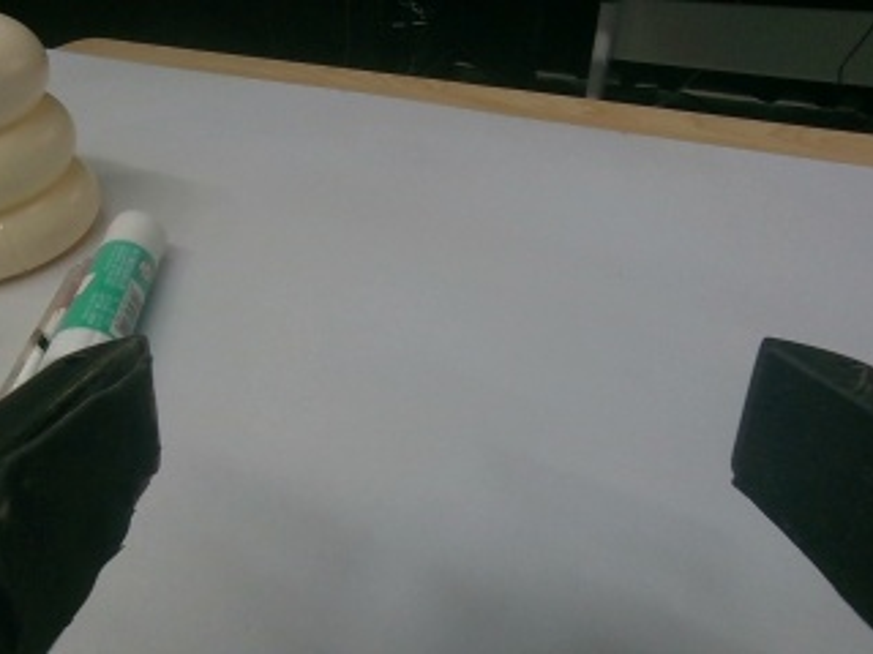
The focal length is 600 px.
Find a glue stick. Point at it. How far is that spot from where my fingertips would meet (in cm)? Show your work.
Where the fingertips would meet: pixel (431, 360), depth ~ 11.2 cm
Glue stick: pixel (102, 317), depth ~ 21.9 cm
Forward = object depth - fingertip depth = 21.9 - 11.2 = 10.7 cm
Right of the fingertips ~ -11.3 cm
Down from the fingertips ~ -1.0 cm
Distance = sqrt(forward**2 + right**2 + down**2) = sqrt(10.7**2 + (-11.3)**2 + (-1.0)**2) = 15.6 cm
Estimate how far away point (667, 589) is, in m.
0.157
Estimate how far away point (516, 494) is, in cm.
18.1
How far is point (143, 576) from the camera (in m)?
0.168
